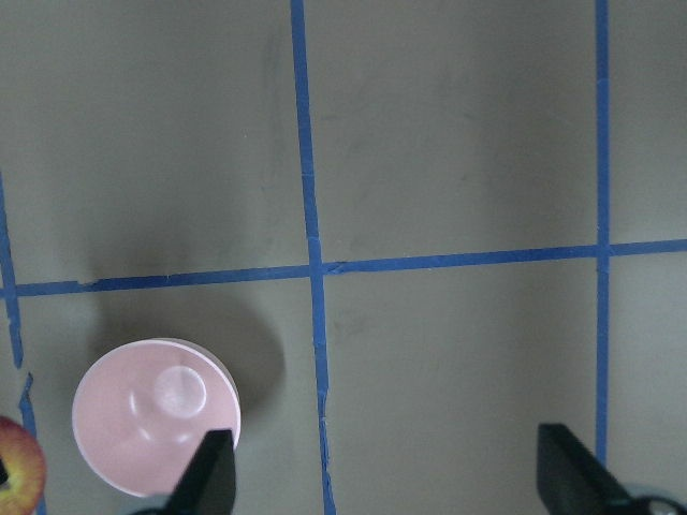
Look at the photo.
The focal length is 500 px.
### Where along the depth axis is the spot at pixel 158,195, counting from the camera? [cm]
Roughly 39.0 cm from the viewpoint.

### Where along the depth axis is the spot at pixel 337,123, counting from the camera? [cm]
Roughly 38.8 cm from the viewpoint.

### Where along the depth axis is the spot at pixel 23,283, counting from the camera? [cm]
Roughly 39.5 cm from the viewpoint.

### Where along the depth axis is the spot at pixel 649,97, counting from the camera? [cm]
Roughly 39.3 cm from the viewpoint.

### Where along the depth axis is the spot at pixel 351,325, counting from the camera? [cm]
Roughly 40.8 cm from the viewpoint.

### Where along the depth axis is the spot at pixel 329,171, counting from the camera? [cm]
Roughly 39.2 cm from the viewpoint.

